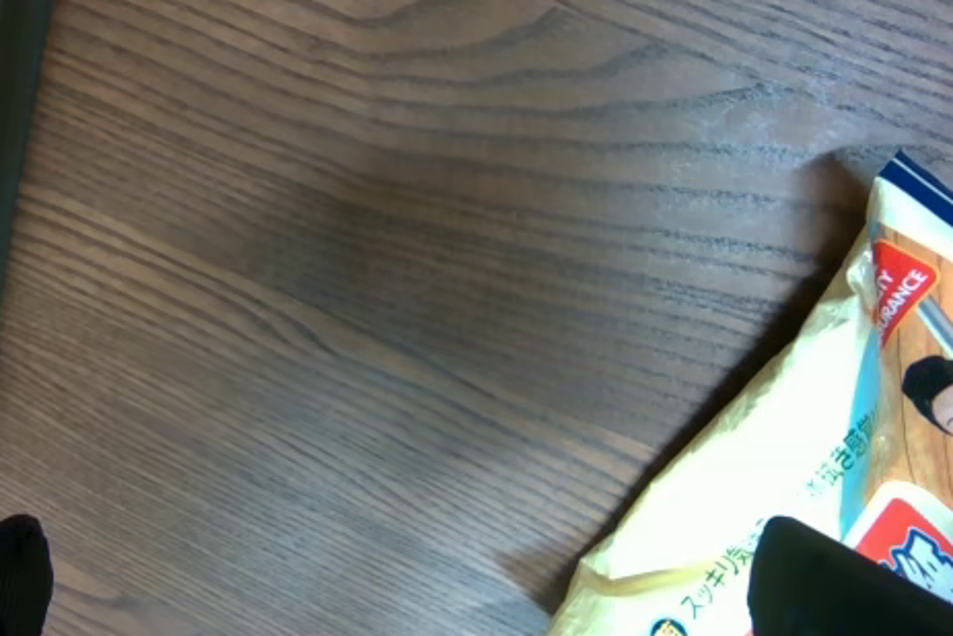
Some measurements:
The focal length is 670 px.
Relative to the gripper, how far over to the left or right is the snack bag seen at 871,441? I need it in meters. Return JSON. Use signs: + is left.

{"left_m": -0.136}

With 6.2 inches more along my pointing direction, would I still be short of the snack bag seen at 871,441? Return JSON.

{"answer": false}

